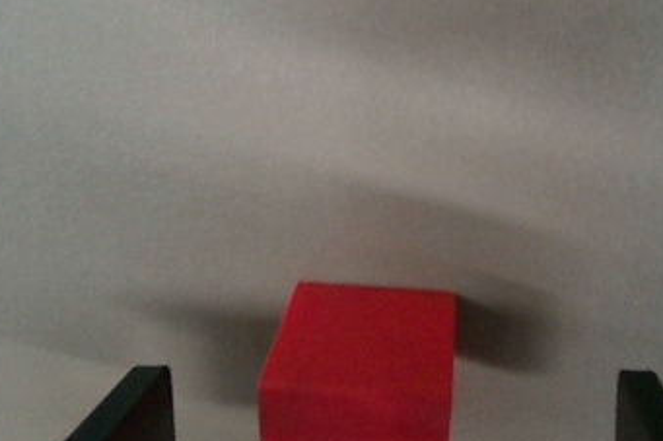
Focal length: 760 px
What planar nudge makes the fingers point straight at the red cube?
0.2 inches left, 0.9 inches up
